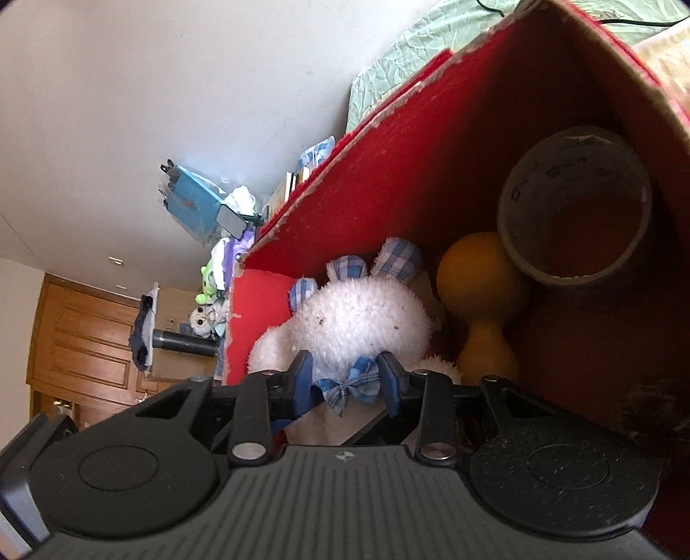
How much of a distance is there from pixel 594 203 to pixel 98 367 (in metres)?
2.620

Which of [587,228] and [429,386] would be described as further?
[587,228]

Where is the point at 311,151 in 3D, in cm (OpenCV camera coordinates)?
(-6.8, -25.6, 60.5)

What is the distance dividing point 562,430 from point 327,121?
0.688 meters

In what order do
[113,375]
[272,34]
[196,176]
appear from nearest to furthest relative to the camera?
[272,34] → [196,176] → [113,375]

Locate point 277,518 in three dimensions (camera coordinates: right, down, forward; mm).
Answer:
(-11, 37, 40)

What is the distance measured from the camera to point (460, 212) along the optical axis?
0.210 m

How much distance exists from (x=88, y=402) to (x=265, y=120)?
7.665ft

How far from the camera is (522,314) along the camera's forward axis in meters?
0.182

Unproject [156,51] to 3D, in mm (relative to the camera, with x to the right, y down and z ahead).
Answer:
(-361, -439, 420)

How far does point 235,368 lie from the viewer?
0.263m

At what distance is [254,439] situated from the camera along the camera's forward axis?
6.1cm

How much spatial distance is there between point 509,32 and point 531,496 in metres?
0.150

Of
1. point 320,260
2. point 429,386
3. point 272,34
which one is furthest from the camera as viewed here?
point 272,34

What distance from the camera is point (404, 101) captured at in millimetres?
134

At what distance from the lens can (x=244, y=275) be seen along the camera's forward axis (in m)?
0.297

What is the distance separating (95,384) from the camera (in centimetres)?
173.7

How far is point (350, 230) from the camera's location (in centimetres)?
23.9

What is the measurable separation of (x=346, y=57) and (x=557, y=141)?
0.482 metres

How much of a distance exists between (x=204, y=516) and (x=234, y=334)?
0.246 m

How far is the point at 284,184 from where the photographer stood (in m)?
0.604

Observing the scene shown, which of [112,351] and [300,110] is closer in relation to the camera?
[300,110]

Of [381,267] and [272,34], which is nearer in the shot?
[381,267]
